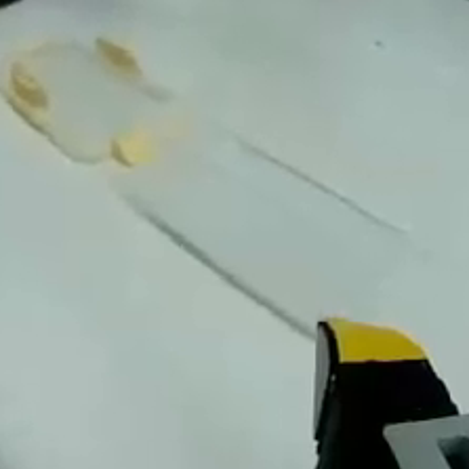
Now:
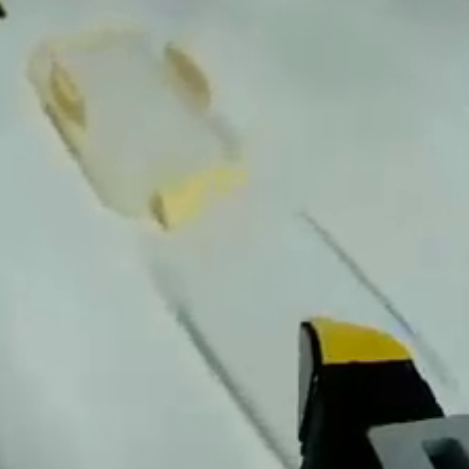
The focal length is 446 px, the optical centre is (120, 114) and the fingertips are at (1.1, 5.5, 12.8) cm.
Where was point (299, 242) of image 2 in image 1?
[246, 161]
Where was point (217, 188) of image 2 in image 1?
[166, 133]
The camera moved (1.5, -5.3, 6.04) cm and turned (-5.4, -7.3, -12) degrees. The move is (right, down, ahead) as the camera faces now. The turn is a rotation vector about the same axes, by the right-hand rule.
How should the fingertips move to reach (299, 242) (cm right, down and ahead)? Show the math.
In image 1: (246, 161)
Lens distortion: too large to triangulate
Depth by eye ≈ 24.7 cm
Right of the camera ≈ 10.9 cm
Down from the camera ≈ 7.8 cm
From the fingertips = (right, down, depth) − fingertips = (10.9, 7.8, 24.7) − (1.1, 5.5, 12.8) = (9.8, 2.3, 11.9) cm
Would the fingertips close on that exact spot? no
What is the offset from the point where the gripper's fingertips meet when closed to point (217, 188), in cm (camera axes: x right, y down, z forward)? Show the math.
In image 1: (166, 133)
Lens distortion: small
Corrected for the turn = (166, 133) rotated by (5.4, 7.3, 12) degrees = (223, 107)
Disparity in y = 107 − 188 = -81 px
Pixels from centre = 107 − 114 = -7 px
Depth = (focal length × move down − pixels from centre × move ahead) / disparity = (446 × (-5.3) − (-7) × 6.04) / (-81) = (-2363.8 − (-42.28)) / (-81) = -2321.52 / (-81) = 28.7 cm
Right of the camera ≈ 6.4 cm
Down from the camera ≈ 4.9 cm
From the fingertips = (right, down, depth) − fingertips = (6.4, 4.9, 28.7) − (1.1, 5.5, 12.8) = (5.3, -0.6, 15.9) cm
Would the fingertips close on that exact spot? no
